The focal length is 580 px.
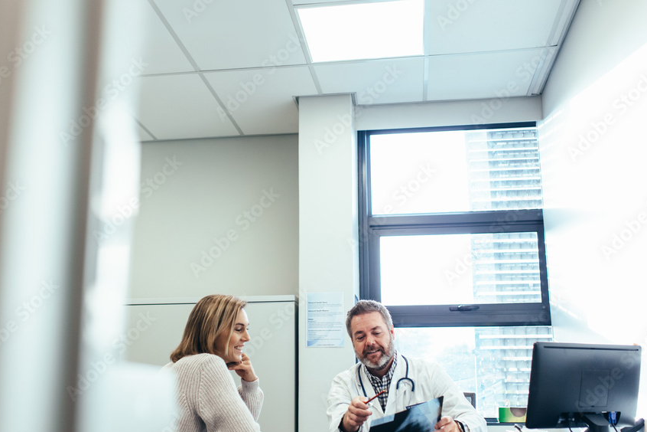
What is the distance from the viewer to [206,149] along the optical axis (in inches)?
164

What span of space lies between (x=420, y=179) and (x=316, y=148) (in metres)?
0.75

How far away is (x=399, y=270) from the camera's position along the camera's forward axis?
372 cm

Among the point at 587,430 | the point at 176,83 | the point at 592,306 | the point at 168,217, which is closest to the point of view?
the point at 587,430

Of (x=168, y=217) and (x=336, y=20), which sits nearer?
(x=336, y=20)

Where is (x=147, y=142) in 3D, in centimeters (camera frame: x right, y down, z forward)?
(-129, -54, 419)

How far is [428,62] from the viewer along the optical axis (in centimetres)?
330

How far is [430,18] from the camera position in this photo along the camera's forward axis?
293 cm

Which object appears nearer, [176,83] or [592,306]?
[592,306]

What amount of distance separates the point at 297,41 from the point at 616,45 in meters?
1.50

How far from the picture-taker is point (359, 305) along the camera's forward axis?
8.20 ft

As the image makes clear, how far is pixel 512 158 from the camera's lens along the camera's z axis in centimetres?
381

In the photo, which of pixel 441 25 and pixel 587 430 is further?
pixel 441 25

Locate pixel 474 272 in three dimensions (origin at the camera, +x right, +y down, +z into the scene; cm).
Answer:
(95, 35, 365)

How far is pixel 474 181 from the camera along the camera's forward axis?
380 centimetres

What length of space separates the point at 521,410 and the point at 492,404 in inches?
9.6

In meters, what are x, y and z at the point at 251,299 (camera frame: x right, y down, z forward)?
(-0.43, 0.49, 3.37)

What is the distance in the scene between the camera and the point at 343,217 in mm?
3489

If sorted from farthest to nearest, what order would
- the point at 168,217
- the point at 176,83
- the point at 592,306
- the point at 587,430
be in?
the point at 168,217 → the point at 176,83 → the point at 592,306 → the point at 587,430

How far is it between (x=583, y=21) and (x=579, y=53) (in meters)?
0.15

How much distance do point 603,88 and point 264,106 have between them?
6.44ft

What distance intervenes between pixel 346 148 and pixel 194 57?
3.43 feet

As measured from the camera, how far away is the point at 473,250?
3.70 meters
